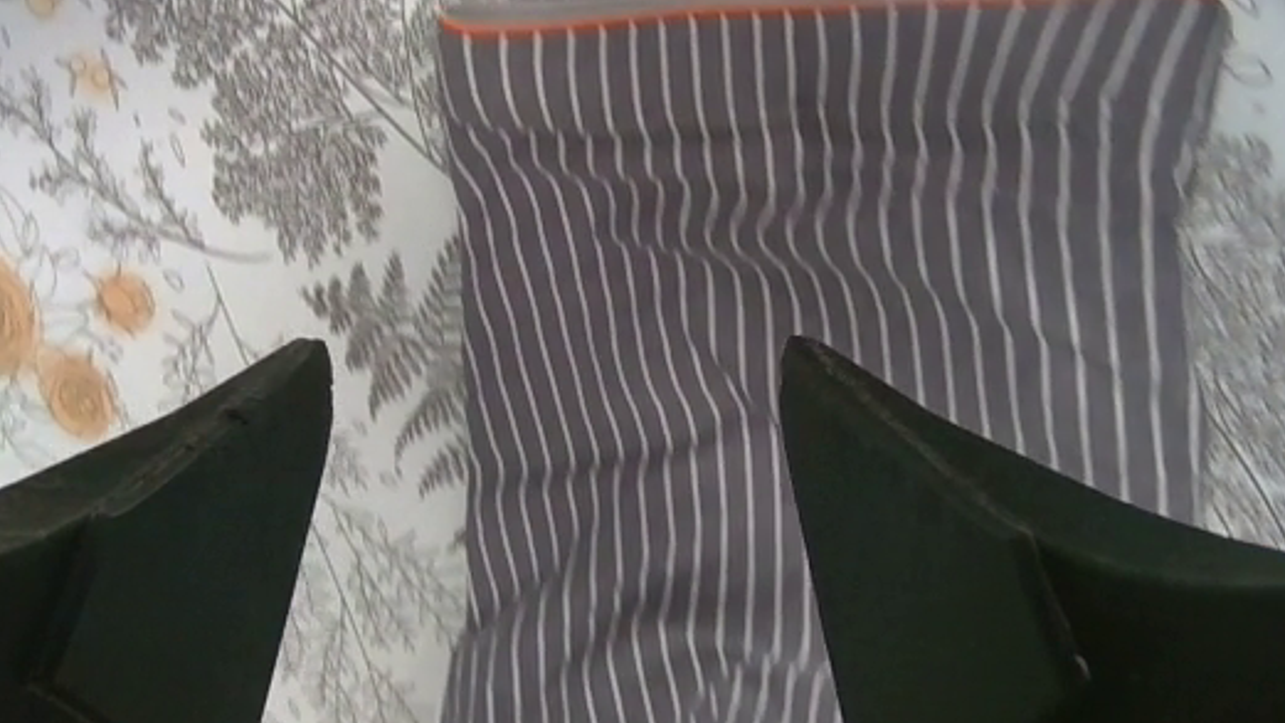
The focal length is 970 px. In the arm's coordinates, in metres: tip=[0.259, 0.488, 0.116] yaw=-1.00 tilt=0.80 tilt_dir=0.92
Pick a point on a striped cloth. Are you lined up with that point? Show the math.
Striped cloth: pixel (933, 188)
Where the gripper would land if it went straight down: (677, 274)
Offset right in the picture: about 0.055 m
Offset up in the picture: about 0.023 m
Picture right, in the arm's axes = (cos(yaw), sin(yaw)) = (cos(-1.00), sin(-1.00)) = (0.540, -0.841)
Picture up, in the arm's axes = (-sin(yaw), cos(yaw)) = (0.841, 0.540)
Move = offset right * picture right + offset up * picture up = 0.055 * (0.540, -0.841) + 0.023 * (0.841, 0.540) = (0.049, -0.034) m
Goal = tip + move = (0.259, 0.488) + (0.049, -0.034) = (0.308, 0.454) m
Distance to move = sqrt(0.049^2 + (-0.034)^2) = 0.060 m
Lined up (within 0.02 m)? 0.060 >= 0.02, so no
